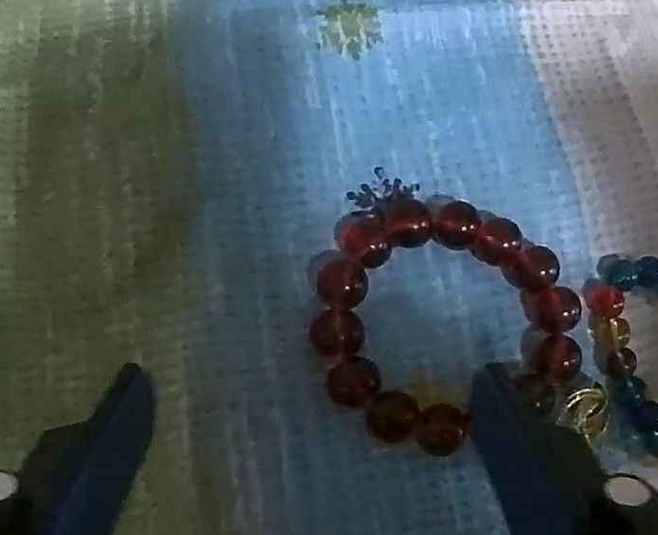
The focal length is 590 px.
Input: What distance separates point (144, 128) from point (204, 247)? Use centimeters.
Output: 4.2
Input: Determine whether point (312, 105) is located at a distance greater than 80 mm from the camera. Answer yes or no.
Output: Yes.
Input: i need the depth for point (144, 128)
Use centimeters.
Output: 16.4
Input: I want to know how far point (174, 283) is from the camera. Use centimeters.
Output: 15.4
